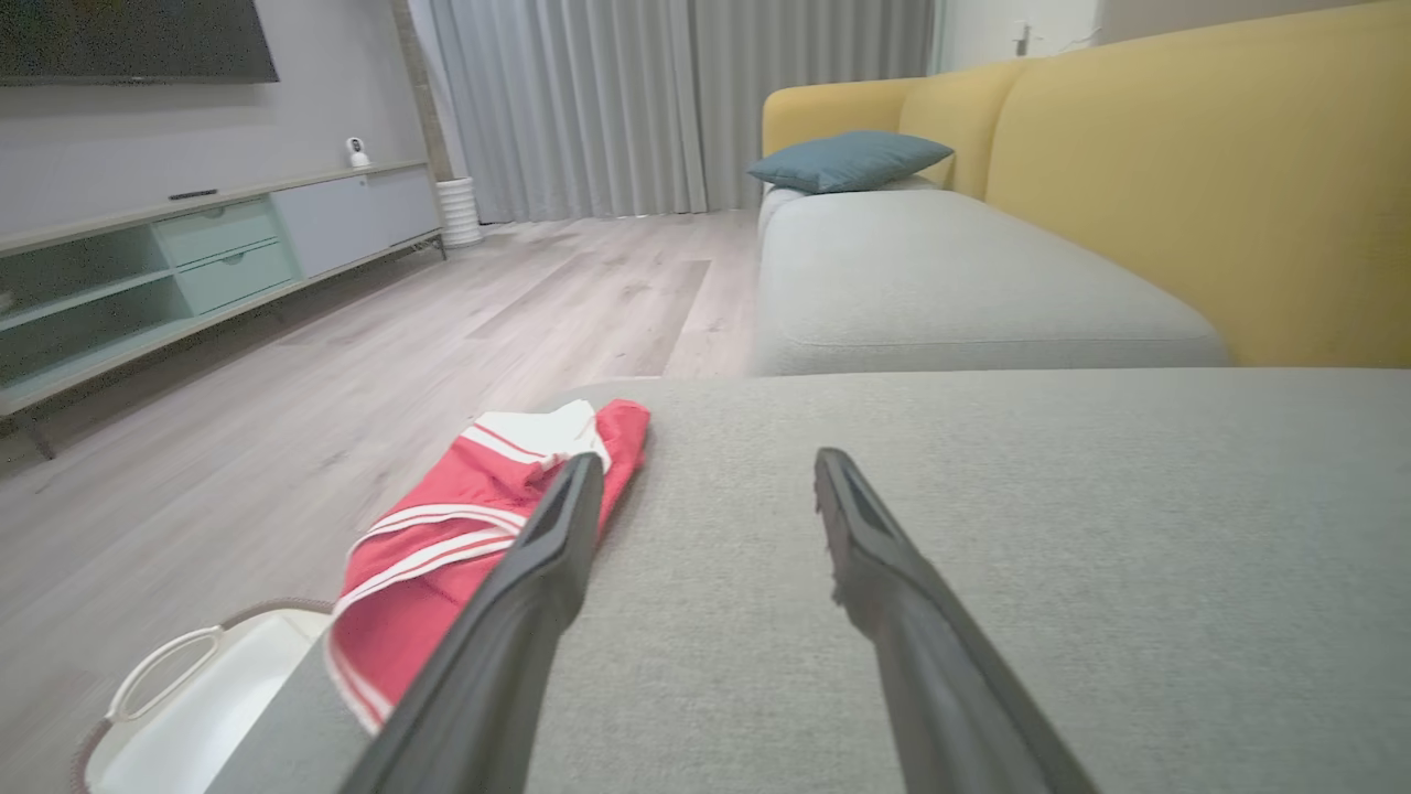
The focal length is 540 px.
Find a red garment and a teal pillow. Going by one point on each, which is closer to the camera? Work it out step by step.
Red garment: pixel (423, 558), depth ≈ 25.5 cm
Teal pillow: pixel (854, 161), depth ≈ 160.8 cm
Depths: 25.5 < 160.8
Answer: red garment
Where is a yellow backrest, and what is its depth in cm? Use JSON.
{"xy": [1203, 147], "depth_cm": 69.8}
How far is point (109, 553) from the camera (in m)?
0.938
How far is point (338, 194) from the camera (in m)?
2.171
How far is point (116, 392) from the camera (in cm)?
161.1
